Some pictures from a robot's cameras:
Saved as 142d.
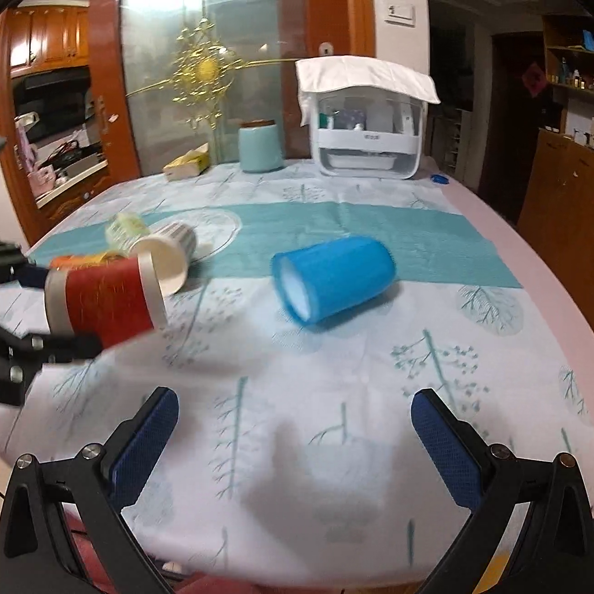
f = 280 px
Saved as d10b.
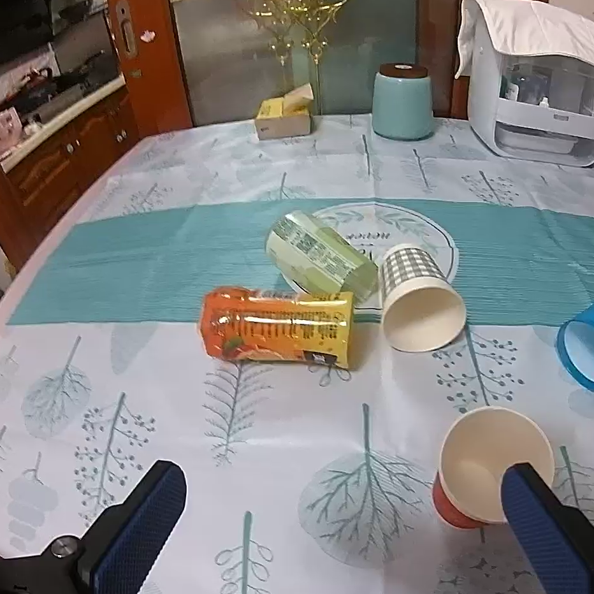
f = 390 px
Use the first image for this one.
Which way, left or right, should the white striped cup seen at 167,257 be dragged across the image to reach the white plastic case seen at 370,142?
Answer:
Right.
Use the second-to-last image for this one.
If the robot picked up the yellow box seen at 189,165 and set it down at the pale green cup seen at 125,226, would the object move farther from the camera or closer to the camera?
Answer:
Closer.
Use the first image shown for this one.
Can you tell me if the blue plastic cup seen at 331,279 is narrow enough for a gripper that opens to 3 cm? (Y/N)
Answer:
N.
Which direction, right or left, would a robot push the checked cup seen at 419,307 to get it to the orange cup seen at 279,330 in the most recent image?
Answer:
Left.
